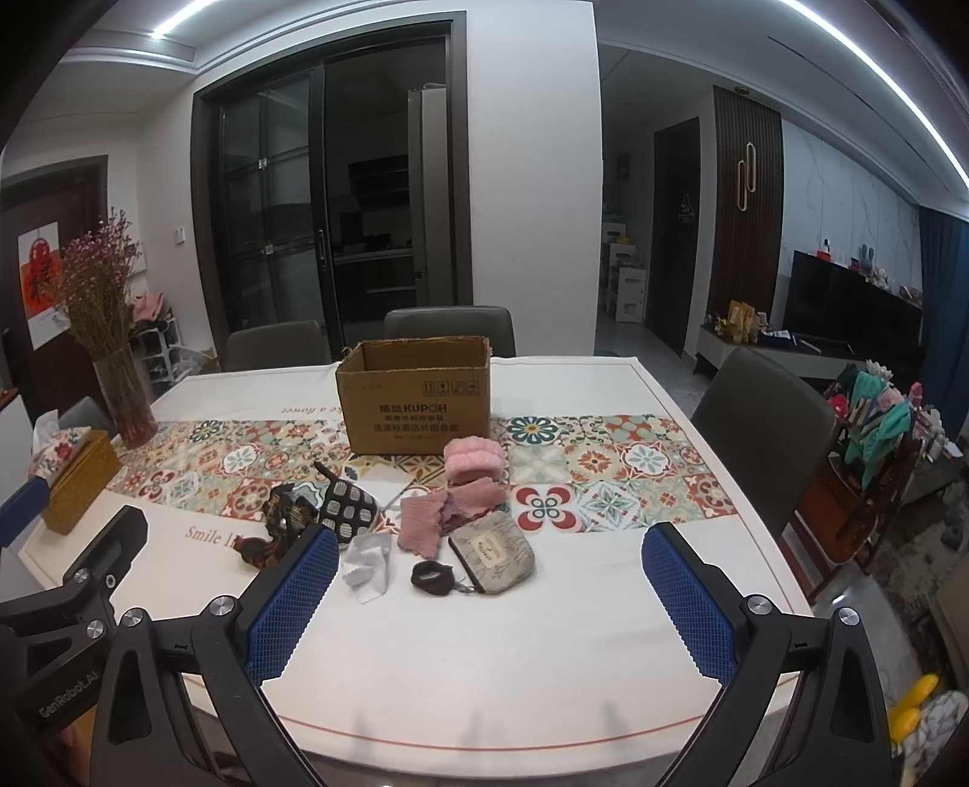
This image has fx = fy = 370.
Name the wider object in real life: the grey pouch or the box at pixel (409, 395). box
If you start at the box at pixel (409, 395) and move toward the white cloth at pixel (364, 559) in the picture, do you go down or up? down
Taking the box at pixel (409, 395) as the starting point, is the grey pouch up or down in the frame? down
